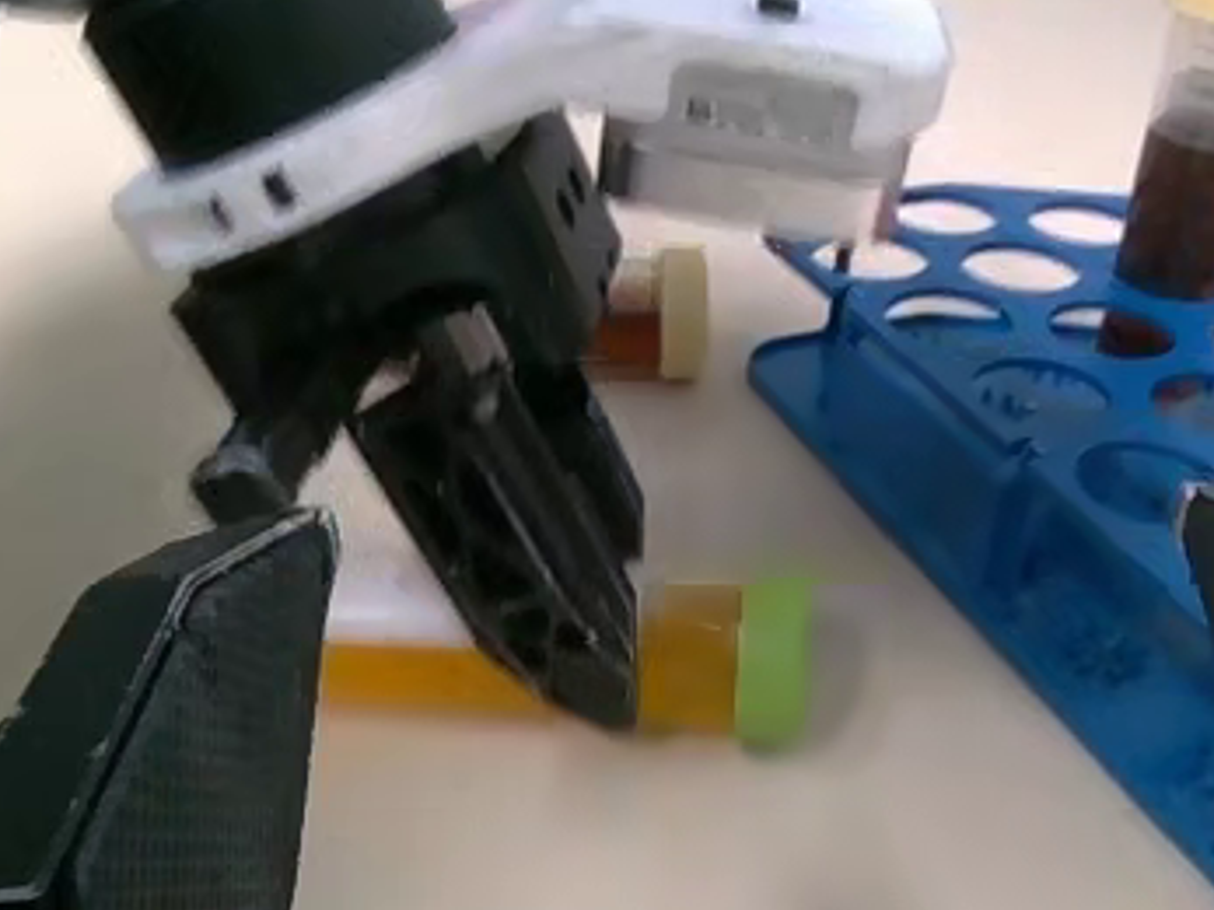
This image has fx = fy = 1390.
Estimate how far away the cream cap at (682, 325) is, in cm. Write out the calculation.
Physical span ≈ 3.4 cm
Endpoints: (680, 246), (685, 379)
Apparent span = √((685 − 680)² + (379 − 246)²) = 133 px
Depth = focal length × physical span / apparent span = 1390 × 3.4 / 133 = 35.5 cm
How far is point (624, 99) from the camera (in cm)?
17.6
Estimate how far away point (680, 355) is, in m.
0.351
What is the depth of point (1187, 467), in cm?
25.8
